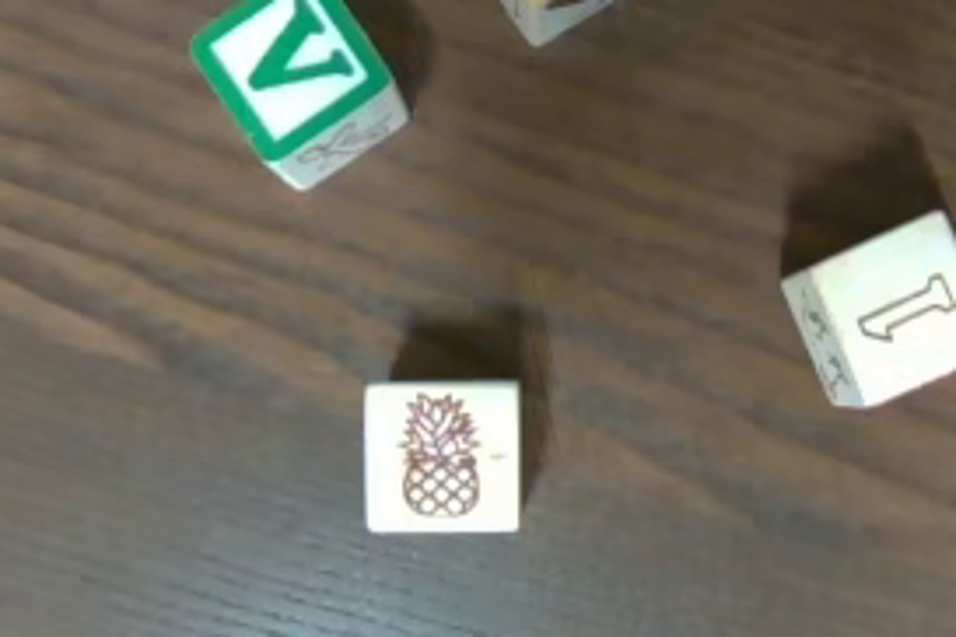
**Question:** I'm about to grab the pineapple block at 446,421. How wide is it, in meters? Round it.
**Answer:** about 0.03 meters

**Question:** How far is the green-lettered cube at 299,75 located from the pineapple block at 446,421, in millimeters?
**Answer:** about 73 millimeters

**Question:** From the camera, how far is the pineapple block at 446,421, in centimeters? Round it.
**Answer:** about 22 centimeters

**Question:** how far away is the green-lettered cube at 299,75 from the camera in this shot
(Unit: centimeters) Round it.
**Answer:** about 22 centimeters

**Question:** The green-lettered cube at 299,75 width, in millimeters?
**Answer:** about 30 millimeters

